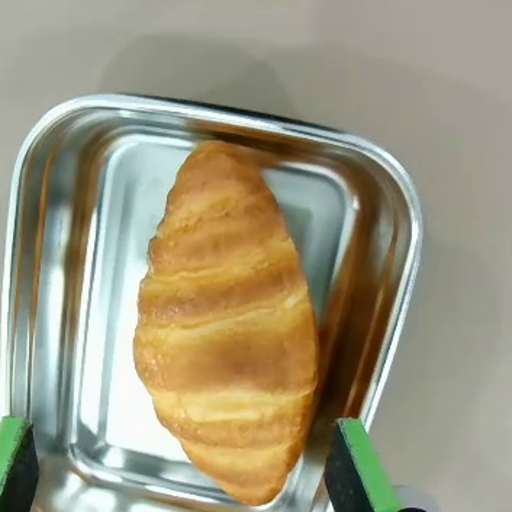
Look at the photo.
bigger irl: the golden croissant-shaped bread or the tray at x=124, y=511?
tray
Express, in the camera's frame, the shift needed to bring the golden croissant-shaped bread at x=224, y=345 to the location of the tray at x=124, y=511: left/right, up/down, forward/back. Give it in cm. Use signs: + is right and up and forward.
-4.1, -8.6, 5.4
